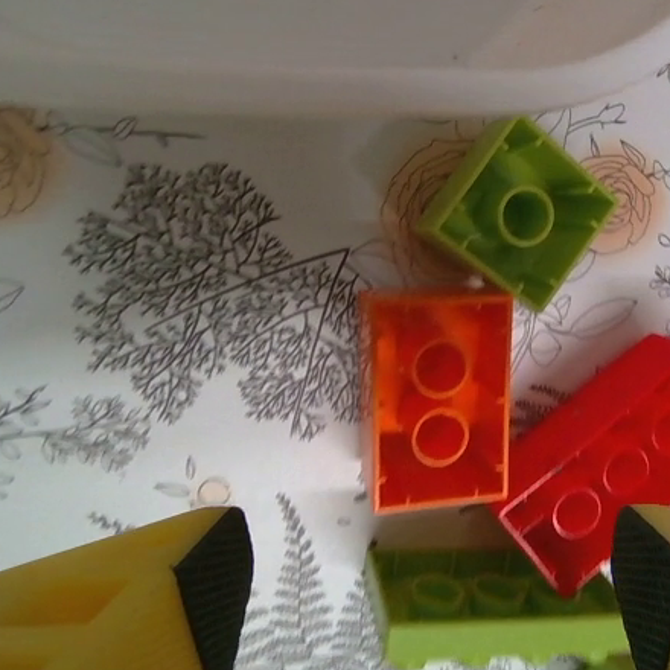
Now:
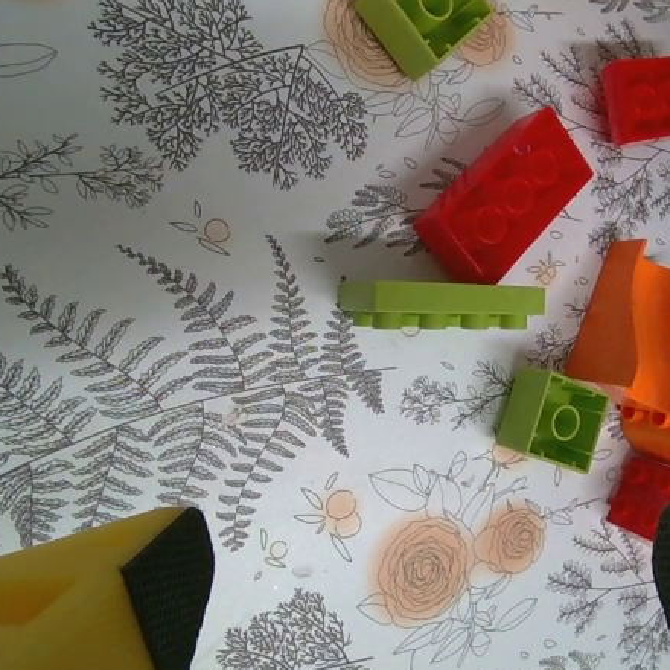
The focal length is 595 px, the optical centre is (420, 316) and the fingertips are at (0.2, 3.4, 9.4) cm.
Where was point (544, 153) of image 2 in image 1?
out of view
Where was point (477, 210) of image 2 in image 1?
[560, 490]
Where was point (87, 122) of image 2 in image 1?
[58, 371]
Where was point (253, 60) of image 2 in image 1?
[277, 275]
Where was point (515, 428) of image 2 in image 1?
out of view
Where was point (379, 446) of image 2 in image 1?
out of view
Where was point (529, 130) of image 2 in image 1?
[658, 376]
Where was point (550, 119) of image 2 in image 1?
out of view
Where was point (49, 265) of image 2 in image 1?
[8, 541]
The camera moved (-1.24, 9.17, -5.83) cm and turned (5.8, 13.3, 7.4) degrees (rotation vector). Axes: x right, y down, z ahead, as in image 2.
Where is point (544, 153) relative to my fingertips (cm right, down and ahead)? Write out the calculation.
Match in image 1: out of view, so can't triangulate
Estimated depth: about 21.4 cm
Right of the camera = (x - centre x) * depth / focal length = (544 - 420) * 21.4 / 595 = 4.5 cm
Down from the camera = (y - centre y) * depth / focal length = (153 - 316) * 21.4 / 595 = -5.9 cm
Offset = (right, down, depth) - fingertips = (4.5, -5.9, 21.4) - (0.2, 3.4, 9.4) = (4.3, -9.3, 12.0) cm
Would the fingertips close on that exact spot? no
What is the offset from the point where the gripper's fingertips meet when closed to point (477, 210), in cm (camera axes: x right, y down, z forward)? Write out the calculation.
Match in image 1: (560, 490)
Lens distortion: small
Corrected for the turn = (560, 490) rotated by (-5.8, -13.3, -7.4) degrees = (447, 540)
Parallax in y = 540 - 210 = 330 px
Pixels from centre = 540 - 316 = 224 px
Depth = (focal length * move down - pixels from centre * move ahead) / parallax = (595 * 9.17 - 224 * (-5.83)) / 330 = (5456.15 - (-1305.92)) / 330 = 6762.07 / 330 = 20.5 cm
Right of the camera = (x - centre x) * depth / focal length = (477 - 420) * 20.5 / 595 = 2.0 cm
Down from the camera = (y - centre y) * depth / focal length = (210 - 316) * 20.5 / 595 = -3.7 cm
Offset = (right, down, depth) - fingertips = (2.0, -3.7, 20.5) - (0.2, 3.4, 9.4) = (1.8, -7.1, 11.1) cm
Would the fingertips close on that exact spot? no
